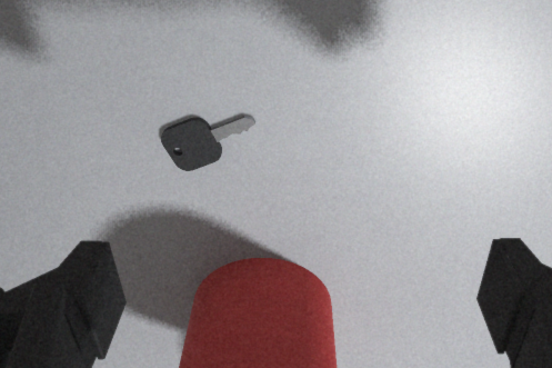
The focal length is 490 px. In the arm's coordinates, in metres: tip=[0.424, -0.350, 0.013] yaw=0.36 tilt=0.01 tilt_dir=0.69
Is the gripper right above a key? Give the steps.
Key: pixel (200, 140)
Going straight down, the gripper lands at: (299, 119)
Gap right in the picture ~ -0.042 m
Gap up in the picture ~ -0.008 m
Picture right, in the arm's axes = (cos(yaw), sin(yaw)) = (cos(0.36), sin(0.36)) = (0.936, 0.352)
Picture up, in the arm's axes = (-sin(yaw), cos(yaw)) = (-0.352, 0.936)
Move = gap right * picture right + gap up * picture up = -0.042 * (0.936, 0.352) + (-0.008) * (-0.352, 0.936) = (-0.036, -0.022) m
Goal = tip + move = (0.424, -0.350) + (-0.036, -0.022) = (0.388, -0.372) m
Length of the move = sqrt((-0.036)**2 + (-0.022)**2) = 0.042 m
Lined up (within 0.02 m)? 0.042 >= 0.02, so no
